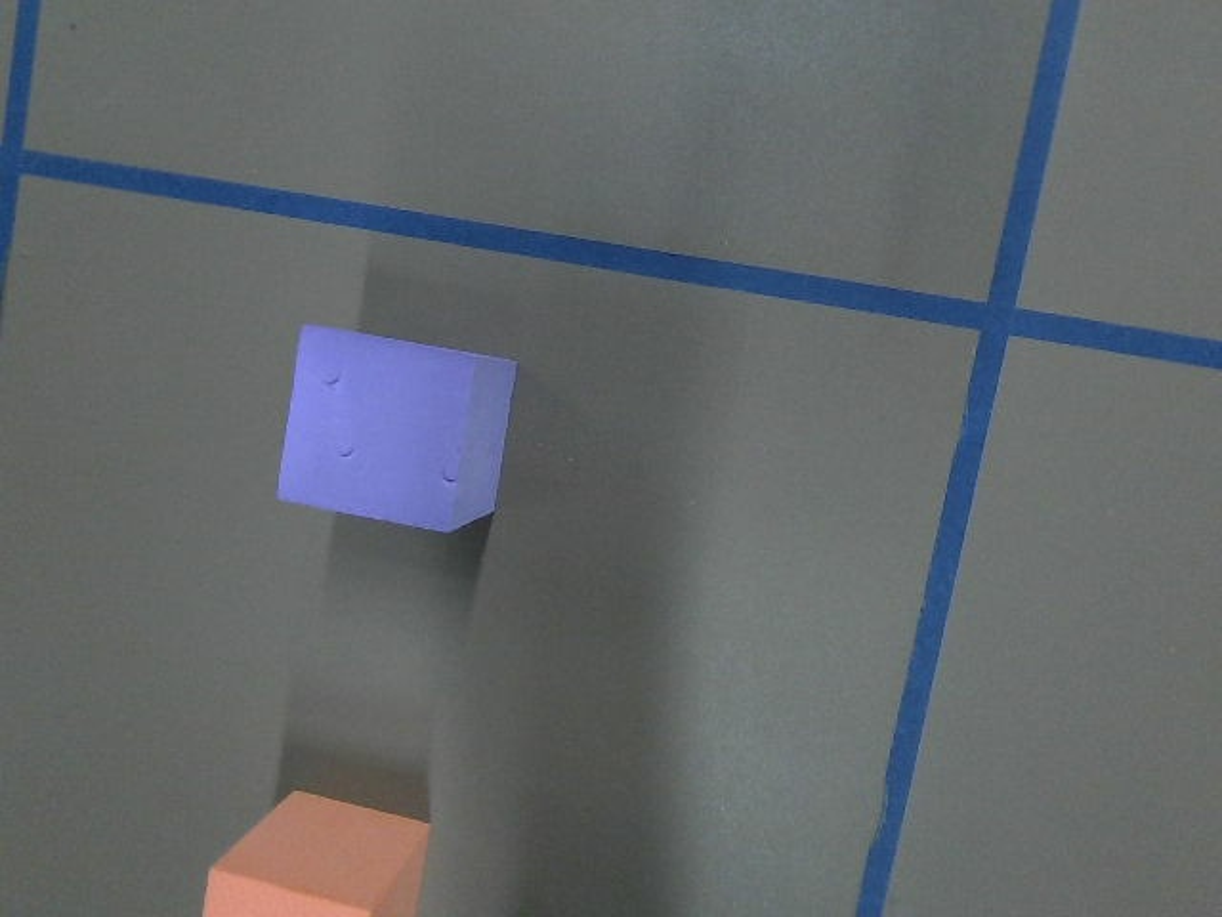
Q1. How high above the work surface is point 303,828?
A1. Its height is 2.5 centimeters.

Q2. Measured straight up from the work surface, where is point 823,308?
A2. It's 0.0 centimeters up.

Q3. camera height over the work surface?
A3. It's 34.2 centimeters up.

